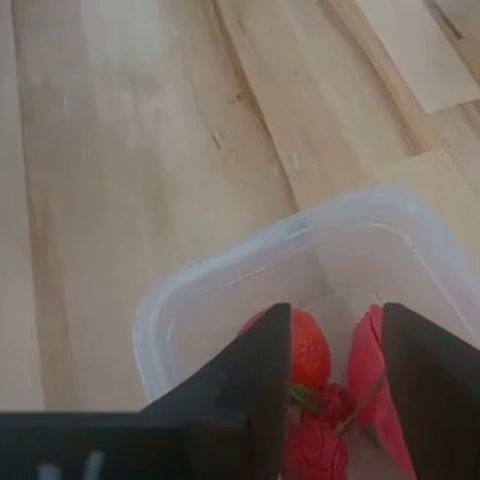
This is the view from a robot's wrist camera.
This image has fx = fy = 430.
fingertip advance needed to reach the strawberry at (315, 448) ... 1.4 cm.
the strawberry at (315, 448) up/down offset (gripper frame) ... 5.8 cm down.
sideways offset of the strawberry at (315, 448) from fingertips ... 0.6 cm left.
